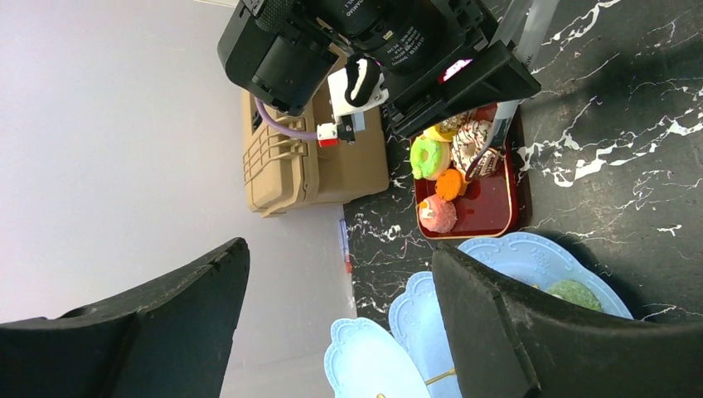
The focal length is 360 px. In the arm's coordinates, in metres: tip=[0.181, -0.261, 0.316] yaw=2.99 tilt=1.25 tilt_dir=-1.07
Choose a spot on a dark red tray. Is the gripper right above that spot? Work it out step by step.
Dark red tray: pixel (487, 206)
Going straight down, the gripper lands at: (663, 220)
Error right in the image ≈ -0.179 m
Error up in the image ≈ 0.005 m
Image right, in the arm's axes = (cos(yaw), sin(yaw)) = (cos(2.99), sin(2.99)) = (-0.989, 0.151)
Image up, in the arm's axes = (-sin(yaw), cos(yaw)) = (-0.151, -0.989)
Move = error right × image right + error up × image up = -0.179 × (-0.989, 0.151) + 0.005 × (-0.151, -0.989) = (0.176, -0.032) m
New position = tip + move = (0.181, -0.261) + (0.176, -0.032) = (0.357, -0.293) m
Distance to move = √(0.176² + (-0.032)²) = 0.179 m
Lined up (within 0.02 m)? 0.179 ≥ 0.02, so no
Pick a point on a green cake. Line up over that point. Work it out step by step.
Green cake: pixel (567, 289)
Going straight down, the gripper lands at: (663, 220)
Error right in the image ≈ -0.064 m
Error up in the image ≈ -0.070 m
Image right, in the arm's axes = (cos(yaw), sin(yaw)) = (cos(2.99), sin(2.99)) = (-0.989, 0.151)
Image up, in the arm's axes = (-sin(yaw), cos(yaw)) = (-0.151, -0.989)
Move = error right × image right + error up × image up = -0.064 × (-0.989, 0.151) + (-0.070) × (-0.151, -0.989) = (0.074, 0.060) m
New position = tip + move = (0.181, -0.261) + (0.074, 0.060) = (0.255, -0.201) m
Distance to move = √(0.074² + 0.060²) = 0.095 m
Lined up before moving (within 0.02 m)? 0.095 ≥ 0.02, so no
